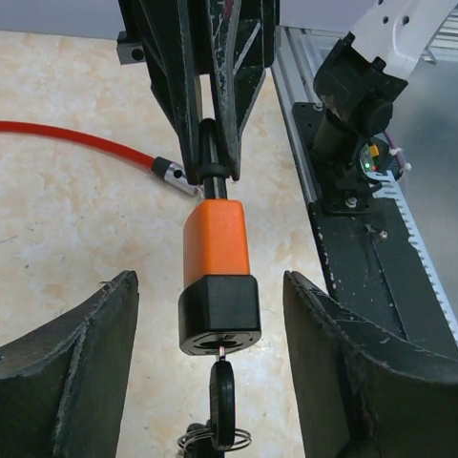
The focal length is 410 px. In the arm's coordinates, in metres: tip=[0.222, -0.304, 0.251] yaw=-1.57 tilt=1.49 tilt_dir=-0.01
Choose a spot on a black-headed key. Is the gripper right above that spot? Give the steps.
Black-headed key: at (223, 400)
Where the gripper would land: (209, 282)
Offset right in the image ≈ 0.003 m
Offset up in the image ≈ -0.045 m
Image right, in the arm's axes = (cos(yaw), sin(yaw)) = (cos(-1.57), sin(-1.57)) = (0.001, -1.000)
Image up, in the arm's axes = (-sin(yaw), cos(yaw)) = (1.000, 0.001)
Move = offset right * image right + offset up * image up = 0.003 * (0.001, -1.000) + (-0.045) * (1.000, 0.001) = (-0.045, -0.003) m
Target = tip + move = (0.222, -0.304) + (-0.045, -0.003) = (0.177, -0.307) m
Distance to move = sqrt((-0.045)^2 + (-0.003)^2) = 0.045 m
Lined up (within 0.02 m)? 0.045 >= 0.02, so no
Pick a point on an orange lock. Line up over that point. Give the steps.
Orange lock: at (216, 243)
Where the gripper would land: (209, 282)
Offset right in the image ≈ 0.000 m
Offset up in the image ≈ -0.006 m (measured in the arm's xy plane; from this camera angle, the point appears above the landing spot)
Image right, in the arm's axes = (cos(yaw), sin(yaw)) = (cos(-1.57), sin(-1.57)) = (0.001, -1.000)
Image up, in the arm's axes = (-sin(yaw), cos(yaw)) = (1.000, 0.001)
Move = offset right * image right + offset up * image up = 0.000 * (0.001, -1.000) + (-0.006) * (1.000, 0.001) = (-0.006, 0.000) m
Target = tip + move = (0.222, -0.304) + (-0.006, 0.000) = (0.216, -0.304) m
Distance to move = sqrt((-0.006)^2 + 0.000^2) = 0.006 m
Lined up to begin with (within 0.02 m)? 0.006 < 0.02, so yes
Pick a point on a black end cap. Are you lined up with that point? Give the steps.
Black end cap: at (220, 314)
Where the gripper would land: (209, 282)
Offset right in the image ≈ 0.001 m
Offset up in the image ≈ -0.027 m
Image right, in the arm's axes = (cos(yaw), sin(yaw)) = (cos(-1.57), sin(-1.57)) = (0.001, -1.000)
Image up, in the arm's axes = (-sin(yaw), cos(yaw)) = (1.000, 0.001)
Move = offset right * image right + offset up * image up = 0.001 * (0.001, -1.000) + (-0.027) * (1.000, 0.001) = (-0.027, -0.001) m
Target = tip + move = (0.222, -0.304) + (-0.027, -0.001) = (0.195, -0.305) m
Distance to move = sqrt((-0.027)^2 + (-0.001)^2) = 0.027 m
Lined up (within 0.02 m)? 0.027 >= 0.02, so no
